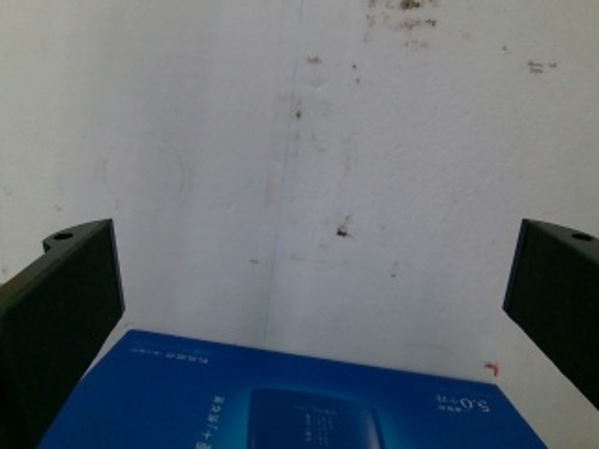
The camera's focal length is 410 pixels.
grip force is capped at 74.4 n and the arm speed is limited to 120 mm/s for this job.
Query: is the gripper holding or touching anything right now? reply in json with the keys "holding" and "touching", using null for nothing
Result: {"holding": null, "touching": null}
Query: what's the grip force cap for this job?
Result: the grip force is capped at 74.4 n.
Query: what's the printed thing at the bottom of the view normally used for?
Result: packaging a product
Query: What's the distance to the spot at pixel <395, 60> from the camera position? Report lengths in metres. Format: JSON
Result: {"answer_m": 0.236}
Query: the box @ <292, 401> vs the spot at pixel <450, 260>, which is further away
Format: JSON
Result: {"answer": "spot at pixel <450, 260>"}
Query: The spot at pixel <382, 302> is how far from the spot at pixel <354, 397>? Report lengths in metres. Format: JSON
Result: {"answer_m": 0.062}
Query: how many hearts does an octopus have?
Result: an octopus has three hearts.
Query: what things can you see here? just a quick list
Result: blue box, white marked surface, two black gripper fingers
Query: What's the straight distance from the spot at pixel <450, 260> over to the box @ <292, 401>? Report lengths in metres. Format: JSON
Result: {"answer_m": 0.128}
